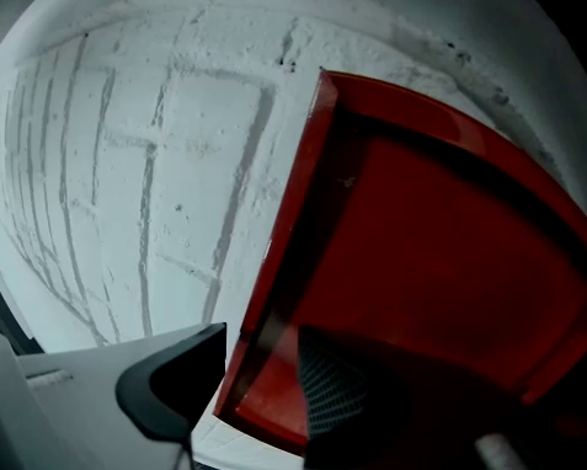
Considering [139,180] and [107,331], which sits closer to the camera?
[139,180]

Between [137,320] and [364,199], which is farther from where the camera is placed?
[137,320]

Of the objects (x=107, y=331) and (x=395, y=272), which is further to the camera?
(x=107, y=331)

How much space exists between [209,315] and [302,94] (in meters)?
0.149

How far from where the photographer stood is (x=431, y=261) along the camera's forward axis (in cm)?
7.9

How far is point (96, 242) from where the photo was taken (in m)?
0.116

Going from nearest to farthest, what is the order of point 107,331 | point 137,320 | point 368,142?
1. point 368,142
2. point 137,320
3. point 107,331

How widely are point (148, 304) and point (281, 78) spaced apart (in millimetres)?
194

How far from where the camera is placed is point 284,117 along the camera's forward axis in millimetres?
74

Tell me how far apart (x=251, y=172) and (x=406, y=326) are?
4.45 inches

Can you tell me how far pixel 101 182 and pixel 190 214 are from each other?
8.9cm

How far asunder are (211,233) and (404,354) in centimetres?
13.4

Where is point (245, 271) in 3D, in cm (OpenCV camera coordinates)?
(-2.8, 2.1, 10.5)

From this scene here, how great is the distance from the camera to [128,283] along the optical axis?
0.415 feet

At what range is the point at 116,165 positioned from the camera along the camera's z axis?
0.290 feet

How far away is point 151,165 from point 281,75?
0.282 ft

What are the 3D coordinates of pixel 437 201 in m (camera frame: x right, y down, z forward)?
(0.063, -0.015, 0.072)

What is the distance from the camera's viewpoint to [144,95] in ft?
0.235

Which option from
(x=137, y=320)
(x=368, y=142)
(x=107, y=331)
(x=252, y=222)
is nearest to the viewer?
(x=368, y=142)

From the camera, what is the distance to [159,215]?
0.323 ft

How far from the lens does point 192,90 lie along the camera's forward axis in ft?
0.233

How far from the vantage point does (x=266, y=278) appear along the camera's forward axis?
0.282 feet

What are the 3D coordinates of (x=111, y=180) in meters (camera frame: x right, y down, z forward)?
(-0.128, -0.041, 0.093)
